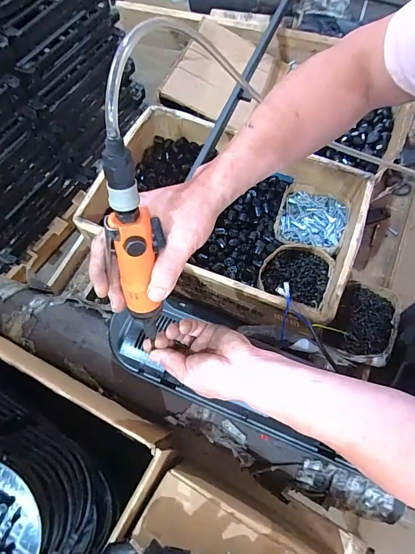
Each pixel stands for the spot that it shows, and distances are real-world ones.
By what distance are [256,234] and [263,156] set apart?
0.398m

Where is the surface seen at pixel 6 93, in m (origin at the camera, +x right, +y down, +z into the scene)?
(-0.652, -0.593, 1.162)

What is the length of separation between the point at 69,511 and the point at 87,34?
1600 millimetres

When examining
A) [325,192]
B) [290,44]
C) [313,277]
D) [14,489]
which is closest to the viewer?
[14,489]

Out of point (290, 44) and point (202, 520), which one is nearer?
point (202, 520)

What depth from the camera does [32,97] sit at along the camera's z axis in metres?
1.218

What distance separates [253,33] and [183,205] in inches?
32.70

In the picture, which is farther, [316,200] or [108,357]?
[316,200]

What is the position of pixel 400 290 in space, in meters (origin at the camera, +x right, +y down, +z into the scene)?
(0.855, 0.059, 1.586)

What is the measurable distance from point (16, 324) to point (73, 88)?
133.0cm

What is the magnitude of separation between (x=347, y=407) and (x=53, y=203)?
1595 mm

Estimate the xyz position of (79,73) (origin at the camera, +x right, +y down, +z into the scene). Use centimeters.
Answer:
(-54.4, -86.6, 152.8)

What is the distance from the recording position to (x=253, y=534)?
437mm

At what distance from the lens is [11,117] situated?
124.4cm

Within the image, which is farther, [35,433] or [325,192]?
[325,192]

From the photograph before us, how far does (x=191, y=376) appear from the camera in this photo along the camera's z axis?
43.3cm

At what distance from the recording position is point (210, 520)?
0.444 meters

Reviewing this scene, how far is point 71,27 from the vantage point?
1.347 metres

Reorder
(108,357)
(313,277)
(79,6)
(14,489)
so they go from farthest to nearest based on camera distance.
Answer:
1. (79,6)
2. (313,277)
3. (108,357)
4. (14,489)

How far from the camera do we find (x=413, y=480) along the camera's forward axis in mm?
339

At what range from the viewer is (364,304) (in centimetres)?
76.9

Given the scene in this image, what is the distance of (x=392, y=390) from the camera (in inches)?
15.63

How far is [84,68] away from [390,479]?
173.1 cm
